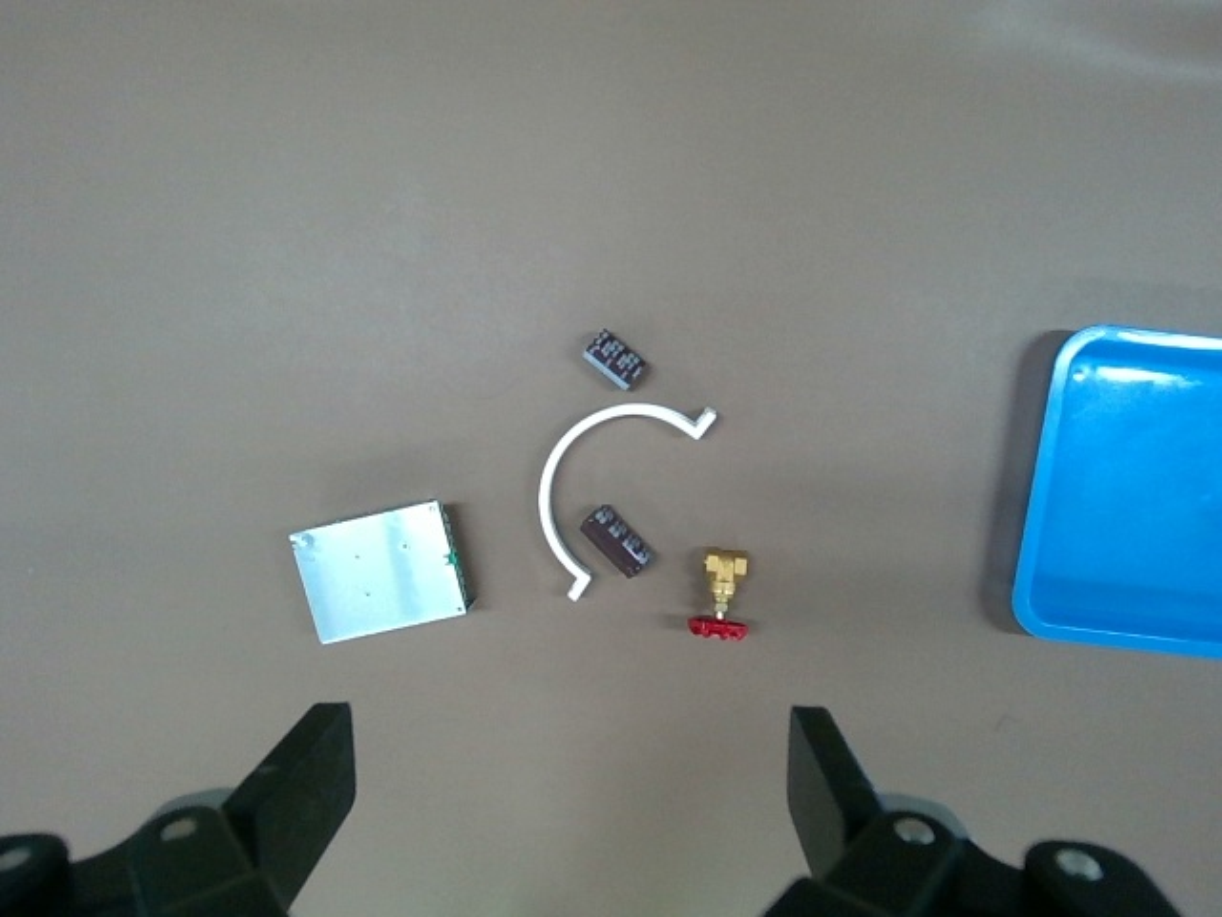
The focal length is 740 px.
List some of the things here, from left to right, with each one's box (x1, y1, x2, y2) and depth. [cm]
1. silver metal box: [290, 501, 474, 644]; 61.7 cm
2. white curved plastic part: [538, 403, 718, 602]; 61.3 cm
3. black capacitor: [580, 504, 653, 579]; 62.0 cm
4. brass valve: [705, 548, 748, 619]; 62.5 cm
5. blue plastic tray: [1012, 327, 1222, 657]; 64.0 cm

